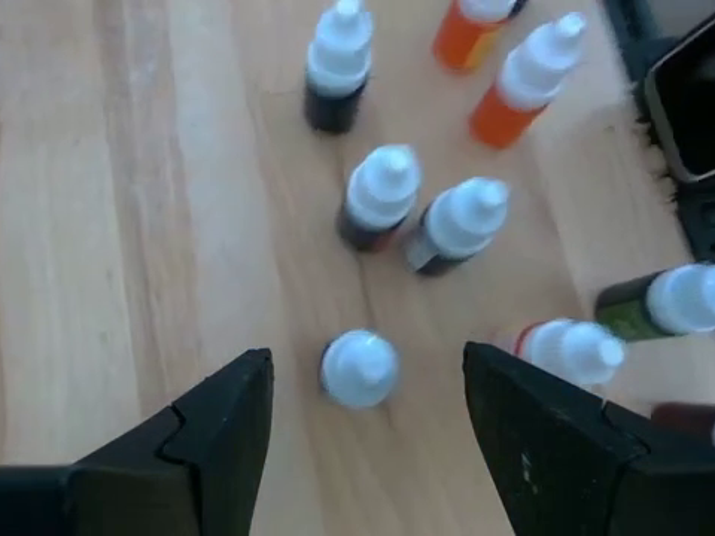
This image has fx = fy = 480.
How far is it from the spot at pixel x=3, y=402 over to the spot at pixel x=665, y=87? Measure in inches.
Approx. 8.9 inches
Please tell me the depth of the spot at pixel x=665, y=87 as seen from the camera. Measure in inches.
Approx. 6.5 inches
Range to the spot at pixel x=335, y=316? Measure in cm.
Approx. 15.1 centimetres
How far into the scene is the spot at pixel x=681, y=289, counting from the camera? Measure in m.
Approx. 0.130 metres
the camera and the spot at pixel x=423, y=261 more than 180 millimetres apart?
Nope
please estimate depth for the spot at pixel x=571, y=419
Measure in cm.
Approx. 7.1 centimetres
